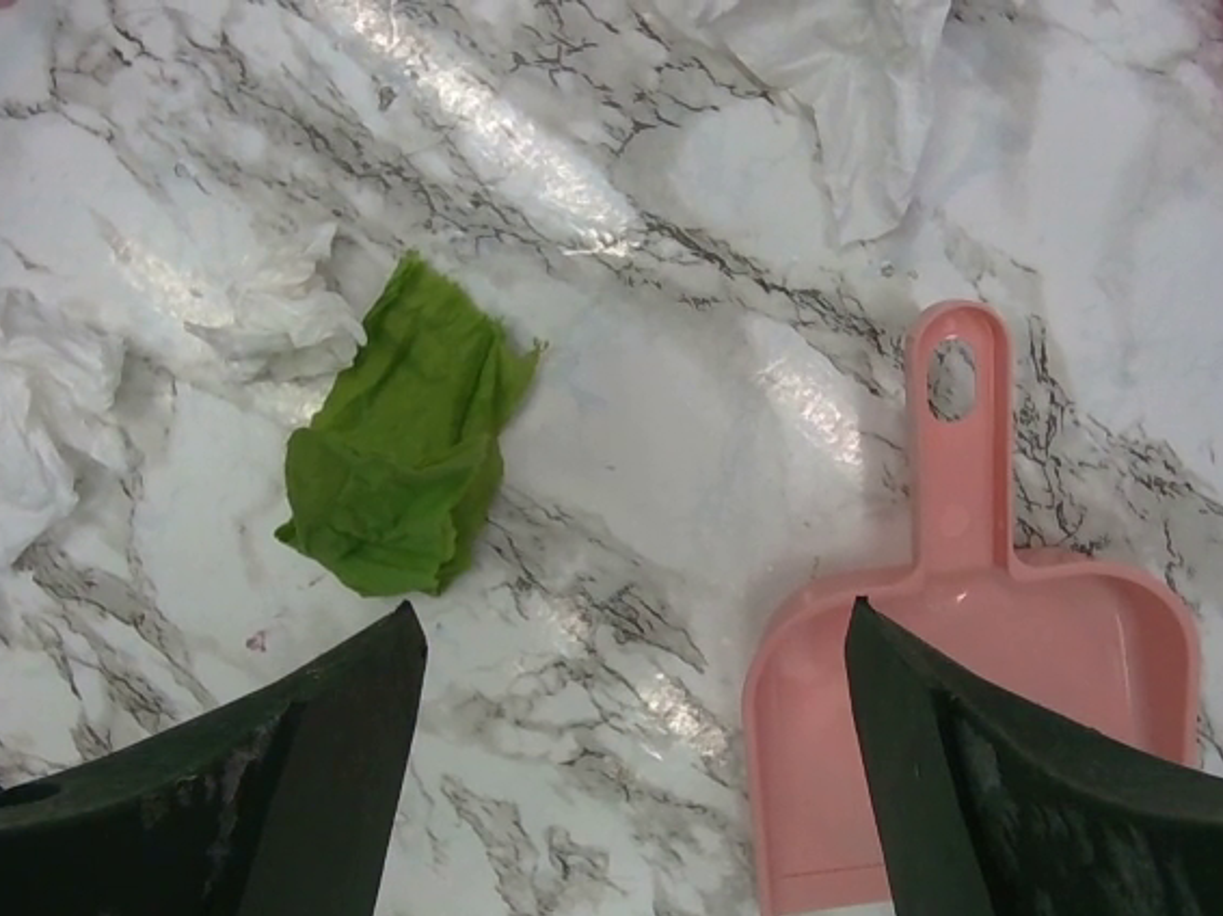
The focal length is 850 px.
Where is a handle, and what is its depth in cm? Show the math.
Position in the image: (960, 459)
Edges: (959, 303), (959, 571)
Size in the image = 571 - 303 = 268 px
Real size: about 7.7 cm
Depth = focal length * real size / size in the image = 850 * 7.7 / 268 = 24.4 cm
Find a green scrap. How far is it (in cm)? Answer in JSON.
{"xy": [394, 474], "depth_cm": 23.4}
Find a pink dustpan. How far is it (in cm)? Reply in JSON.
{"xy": [1081, 636], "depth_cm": 27.8}
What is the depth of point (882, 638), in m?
0.126
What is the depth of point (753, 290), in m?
0.267
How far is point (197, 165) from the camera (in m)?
0.266
